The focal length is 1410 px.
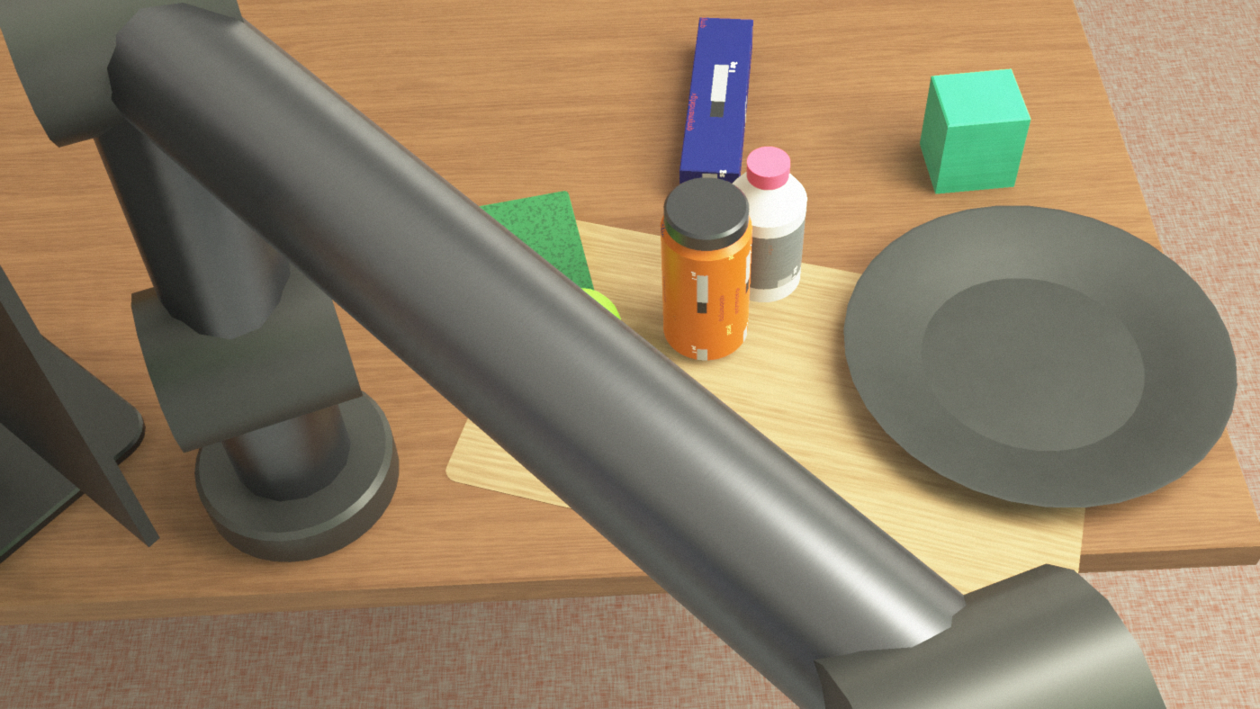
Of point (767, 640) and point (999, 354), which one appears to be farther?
point (999, 354)

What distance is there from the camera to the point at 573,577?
921 millimetres

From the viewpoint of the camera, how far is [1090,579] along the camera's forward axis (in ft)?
6.000

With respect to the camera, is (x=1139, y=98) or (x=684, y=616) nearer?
(x=684, y=616)

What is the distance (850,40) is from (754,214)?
0.320 meters

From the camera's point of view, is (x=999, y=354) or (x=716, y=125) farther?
(x=716, y=125)

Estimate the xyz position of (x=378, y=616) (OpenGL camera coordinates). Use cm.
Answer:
(-32.6, -34.0, -183.5)

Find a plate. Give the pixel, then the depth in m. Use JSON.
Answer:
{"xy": [1040, 356], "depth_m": 1.010}

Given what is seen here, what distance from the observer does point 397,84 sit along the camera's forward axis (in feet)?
4.013

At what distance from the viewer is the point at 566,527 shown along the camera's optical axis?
0.943m

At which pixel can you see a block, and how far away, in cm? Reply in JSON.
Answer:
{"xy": [974, 130], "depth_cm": 106.6}

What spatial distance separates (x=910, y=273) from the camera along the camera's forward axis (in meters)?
1.049

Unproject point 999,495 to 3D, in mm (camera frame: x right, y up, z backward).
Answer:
(240, -91, -918)

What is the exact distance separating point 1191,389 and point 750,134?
40.3 cm

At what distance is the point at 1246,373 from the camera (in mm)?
2021

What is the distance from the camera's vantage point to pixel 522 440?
606mm

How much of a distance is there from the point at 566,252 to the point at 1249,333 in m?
1.385

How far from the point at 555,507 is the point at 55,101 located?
41.6 centimetres

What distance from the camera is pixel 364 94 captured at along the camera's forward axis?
1216 mm
